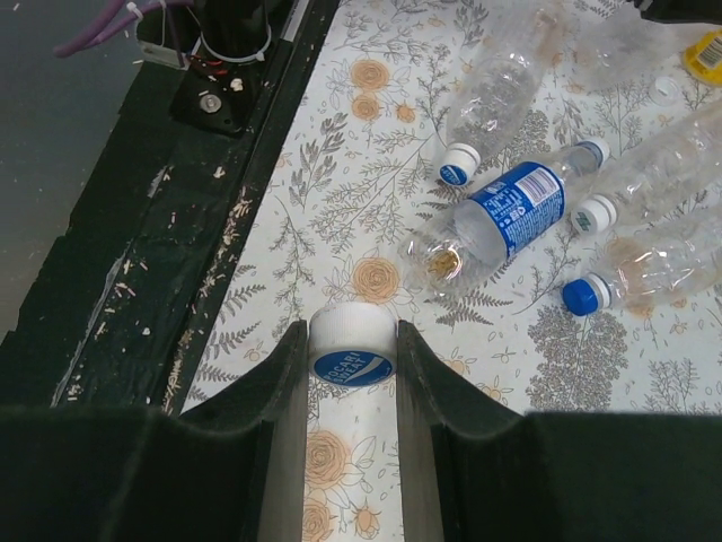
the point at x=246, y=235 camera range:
38cm
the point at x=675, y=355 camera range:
38cm
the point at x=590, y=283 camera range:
36cm
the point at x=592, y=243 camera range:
41cm
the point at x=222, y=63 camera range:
42cm
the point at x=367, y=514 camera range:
32cm
